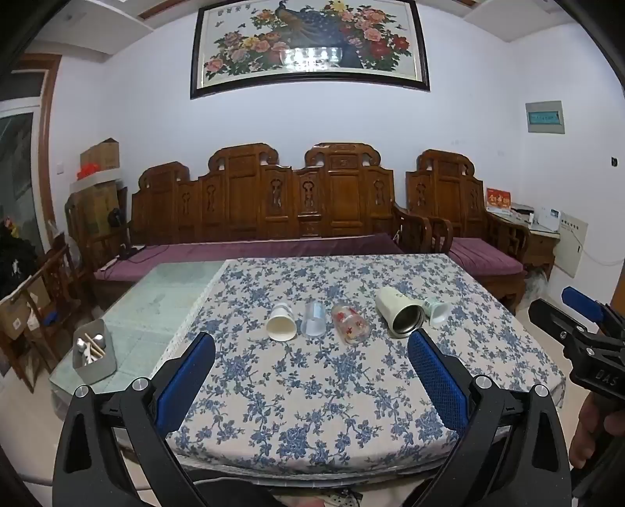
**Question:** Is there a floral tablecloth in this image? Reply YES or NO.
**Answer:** YES

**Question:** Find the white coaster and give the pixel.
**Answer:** This image doesn't seem to have a white coaster in it.

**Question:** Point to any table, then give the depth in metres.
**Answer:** (164, 296), 0.7 m

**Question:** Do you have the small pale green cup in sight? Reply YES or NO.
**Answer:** YES

